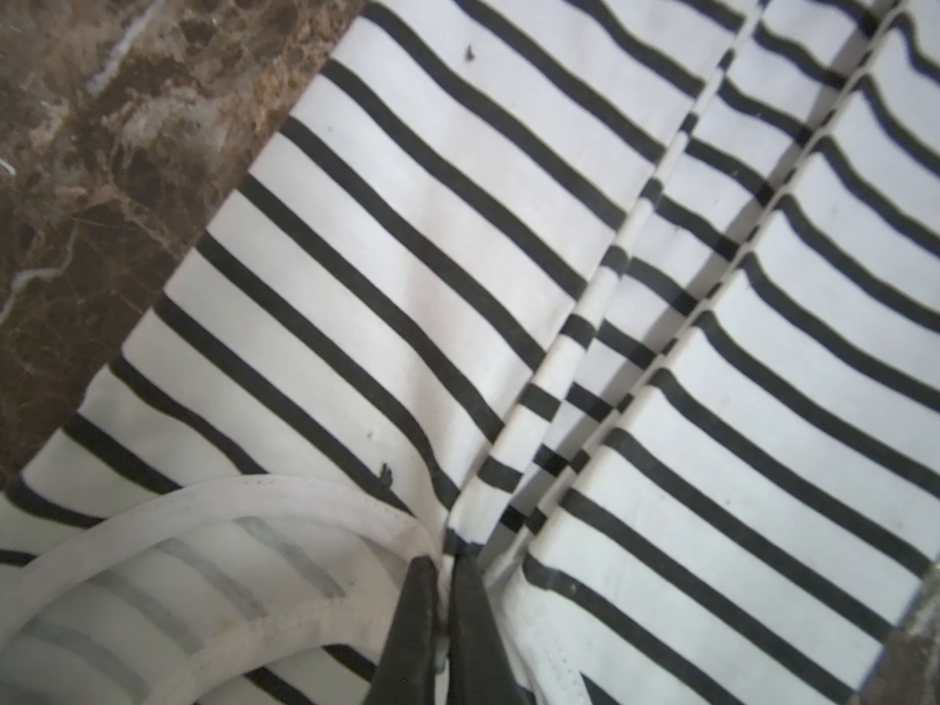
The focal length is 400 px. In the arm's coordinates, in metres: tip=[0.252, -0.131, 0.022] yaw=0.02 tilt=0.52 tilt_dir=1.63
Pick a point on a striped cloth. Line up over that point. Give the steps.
Striped cloth: at (581, 316)
Going straight down, the gripper lands at: (442, 566)
Gap right in the picture ≈ 0.035 m
Gap up in the picture ≈ 0.058 m
Picture right, in the arm's axes = (cos(yaw), sin(yaw)) = (cos(0.02), sin(0.02)) = (1.000, 0.020)
Picture up, in the arm's axes = (-sin(yaw), cos(yaw)) = (-0.020, 1.000)
Move = gap right × picture right + gap up × picture up = 0.035 × (1.000, 0.020) + 0.058 × (-0.020, 1.000) = (0.034, 0.059) m
Target = tip + move = (0.252, -0.131) + (0.034, 0.059) = (0.286, -0.072) m
Distance to move = √(0.034² + 0.059²) = 0.068 m
Lined up already (within 0.02 m)? 0.068 ≥ 0.02, so no
